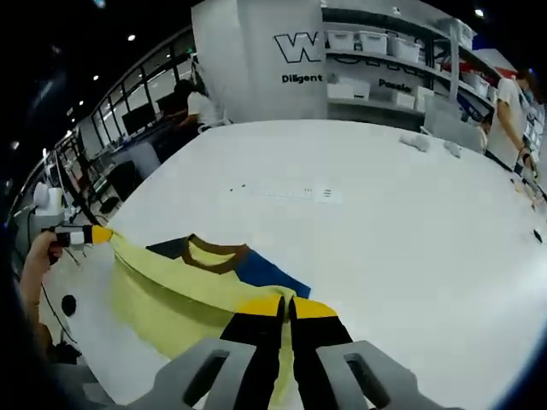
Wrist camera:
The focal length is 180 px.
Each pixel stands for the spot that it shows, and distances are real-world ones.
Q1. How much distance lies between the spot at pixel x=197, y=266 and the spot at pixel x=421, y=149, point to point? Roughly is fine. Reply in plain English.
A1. That's roughly 80 cm.

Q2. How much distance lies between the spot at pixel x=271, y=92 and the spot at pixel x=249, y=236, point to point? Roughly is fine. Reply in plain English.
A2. That's roughly 244 cm.

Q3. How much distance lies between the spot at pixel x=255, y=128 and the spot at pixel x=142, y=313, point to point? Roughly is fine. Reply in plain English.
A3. That's roughly 82 cm.

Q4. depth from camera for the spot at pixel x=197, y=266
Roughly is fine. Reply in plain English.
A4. About 28 cm from the camera.

